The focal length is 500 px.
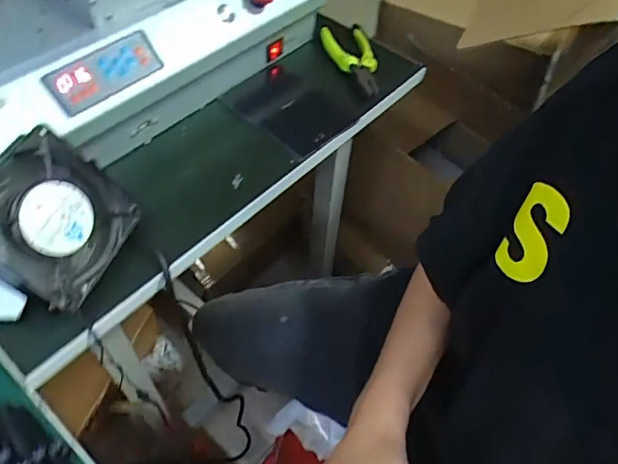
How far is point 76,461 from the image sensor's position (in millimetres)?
385

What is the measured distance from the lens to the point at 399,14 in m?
1.155

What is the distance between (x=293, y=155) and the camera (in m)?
0.567

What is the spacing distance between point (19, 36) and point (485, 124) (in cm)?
85.0

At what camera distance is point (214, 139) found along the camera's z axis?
0.601m

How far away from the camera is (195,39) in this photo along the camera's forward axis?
0.624 metres

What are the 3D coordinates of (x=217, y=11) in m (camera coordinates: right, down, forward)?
(-0.104, -0.250, 0.565)

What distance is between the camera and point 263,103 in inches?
26.67

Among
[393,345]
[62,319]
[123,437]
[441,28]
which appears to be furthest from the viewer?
[123,437]

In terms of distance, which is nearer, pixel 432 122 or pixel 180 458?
pixel 432 122

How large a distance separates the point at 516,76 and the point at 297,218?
548 mm

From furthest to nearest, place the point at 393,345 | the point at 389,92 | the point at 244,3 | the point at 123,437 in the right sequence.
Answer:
1. the point at 123,437
2. the point at 389,92
3. the point at 244,3
4. the point at 393,345

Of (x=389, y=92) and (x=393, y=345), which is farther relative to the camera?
(x=389, y=92)

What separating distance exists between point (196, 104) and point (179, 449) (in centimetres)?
80.2

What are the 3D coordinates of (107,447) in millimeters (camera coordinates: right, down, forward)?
(-409, 438, 1011)

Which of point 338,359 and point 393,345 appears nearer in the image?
point 393,345

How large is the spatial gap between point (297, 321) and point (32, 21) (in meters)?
0.437

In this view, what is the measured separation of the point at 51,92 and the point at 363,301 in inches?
15.46

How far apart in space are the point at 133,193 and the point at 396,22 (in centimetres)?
88.2

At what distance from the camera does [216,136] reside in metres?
0.604

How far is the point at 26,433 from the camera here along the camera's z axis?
0.361 metres

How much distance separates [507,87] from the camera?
1.002 m

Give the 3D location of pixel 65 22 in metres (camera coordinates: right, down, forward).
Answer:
(-0.243, -0.209, 0.496)
